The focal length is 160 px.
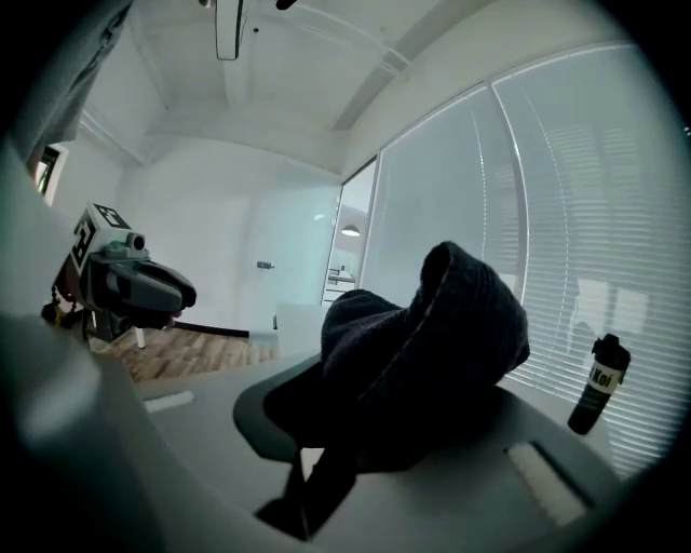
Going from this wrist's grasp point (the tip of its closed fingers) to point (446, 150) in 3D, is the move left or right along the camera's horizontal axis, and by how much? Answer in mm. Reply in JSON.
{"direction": "right", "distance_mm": 573}

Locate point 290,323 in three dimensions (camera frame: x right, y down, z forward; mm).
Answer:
(-223, 204, 622)

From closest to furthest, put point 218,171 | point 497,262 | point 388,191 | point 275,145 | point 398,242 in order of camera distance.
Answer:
point 497,262 < point 398,242 < point 388,191 < point 218,171 < point 275,145

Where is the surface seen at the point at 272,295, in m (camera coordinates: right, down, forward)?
(-0.916, 0.281, 1.915)

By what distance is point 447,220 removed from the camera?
717 mm

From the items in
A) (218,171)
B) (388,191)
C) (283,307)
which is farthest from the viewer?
(218,171)

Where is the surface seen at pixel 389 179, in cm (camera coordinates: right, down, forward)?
(33.9, -73.8, 117.2)

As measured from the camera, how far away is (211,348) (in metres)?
1.429

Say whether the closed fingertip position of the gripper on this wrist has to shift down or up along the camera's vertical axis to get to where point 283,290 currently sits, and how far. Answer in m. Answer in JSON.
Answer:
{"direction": "down", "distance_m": 0.162}

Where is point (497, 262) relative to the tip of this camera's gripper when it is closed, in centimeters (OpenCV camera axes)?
(58.8, -9.1, 39.0)

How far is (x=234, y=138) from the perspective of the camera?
1.518m

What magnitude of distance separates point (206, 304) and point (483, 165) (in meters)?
2.729

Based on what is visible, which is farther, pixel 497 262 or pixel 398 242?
pixel 398 242

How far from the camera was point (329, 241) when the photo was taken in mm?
2138

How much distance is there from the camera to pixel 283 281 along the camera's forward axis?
1950 millimetres

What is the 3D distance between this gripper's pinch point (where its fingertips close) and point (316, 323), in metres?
0.610

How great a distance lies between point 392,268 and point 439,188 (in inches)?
21.91

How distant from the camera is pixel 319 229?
2.059 meters

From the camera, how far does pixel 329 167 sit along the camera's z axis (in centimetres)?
202.0

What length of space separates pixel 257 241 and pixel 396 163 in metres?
1.677

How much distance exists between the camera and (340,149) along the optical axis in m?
2.040

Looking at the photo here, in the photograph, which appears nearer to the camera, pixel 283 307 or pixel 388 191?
pixel 283 307

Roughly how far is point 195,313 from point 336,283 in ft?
6.760

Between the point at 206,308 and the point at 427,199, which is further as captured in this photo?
the point at 206,308

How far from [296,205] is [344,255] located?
1417mm

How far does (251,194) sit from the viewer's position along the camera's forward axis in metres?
1.702

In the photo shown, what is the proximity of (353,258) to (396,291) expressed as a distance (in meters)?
2.205
